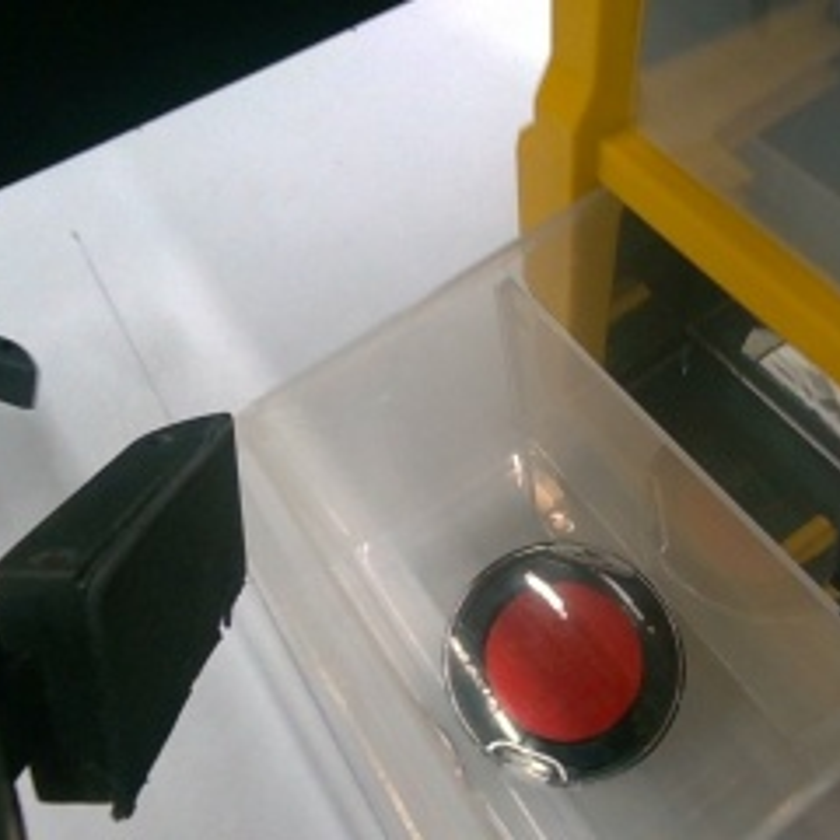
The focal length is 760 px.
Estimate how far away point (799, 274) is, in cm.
13.6
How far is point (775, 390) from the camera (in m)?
0.236
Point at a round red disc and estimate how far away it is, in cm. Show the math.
Pixel: (565, 656)
Endpoints: (563, 582), (563, 740)
Size in the image = 740 - 582 = 158 px
Real size: about 3.8 cm
Distance from the camera = focal length * real size / size in the image = 760 * 3.8 / 158 = 18.3 cm
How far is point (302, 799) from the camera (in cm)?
21.3
